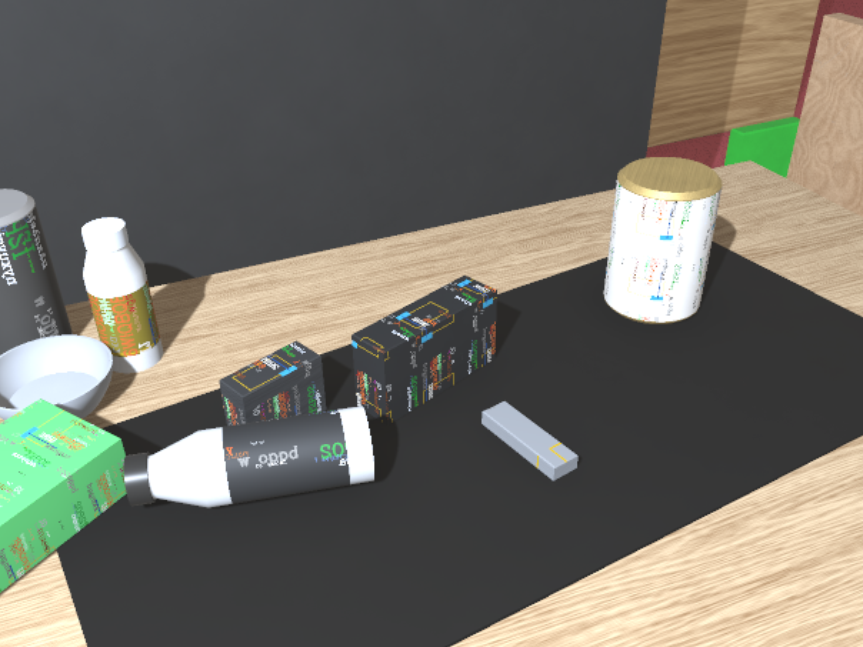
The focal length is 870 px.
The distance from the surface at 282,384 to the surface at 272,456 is 68 mm.
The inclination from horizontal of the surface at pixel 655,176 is 0 deg.
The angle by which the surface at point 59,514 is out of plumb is 0 deg.
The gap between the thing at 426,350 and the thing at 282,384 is 21 mm.
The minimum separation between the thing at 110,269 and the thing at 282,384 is 113 mm.
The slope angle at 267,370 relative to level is 0 deg.
